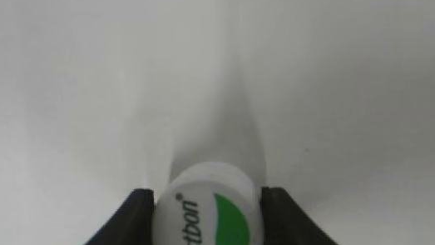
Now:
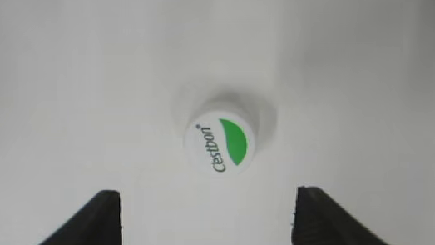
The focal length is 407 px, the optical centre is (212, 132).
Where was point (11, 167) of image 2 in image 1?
out of view
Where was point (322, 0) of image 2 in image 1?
[343, 7]
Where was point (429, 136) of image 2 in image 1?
out of view
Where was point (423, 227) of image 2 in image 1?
out of view
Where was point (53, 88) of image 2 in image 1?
out of view
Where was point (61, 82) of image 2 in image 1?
out of view
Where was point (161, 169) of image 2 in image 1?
out of view
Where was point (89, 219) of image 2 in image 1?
on the gripper
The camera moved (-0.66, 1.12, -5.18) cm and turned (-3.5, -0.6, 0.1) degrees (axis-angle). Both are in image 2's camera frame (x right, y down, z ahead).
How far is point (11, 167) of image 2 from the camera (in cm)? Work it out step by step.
In image 1: out of view, so can't triangulate
Depth by eye ≈ 19.8 cm
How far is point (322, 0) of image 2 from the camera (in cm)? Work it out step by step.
In image 1: (343, 7)
Lens distortion: small
Without the rotation = (343, 7) rotated by (3.5, 0.6, -0.1) degrees = (350, -21)
Disparity in x = 350 - 322 = 28 px
Pixels from centre = 350 - 212 = 138 px
Depth = (focal length × move right - pixels from centre × move ahead) / disparity = (407 × (-0.66) - 138 × (-5.18)) / 28 = (-268.62 - (-714.84)) / 28 = 446.22 / 28 = 15.9 cm
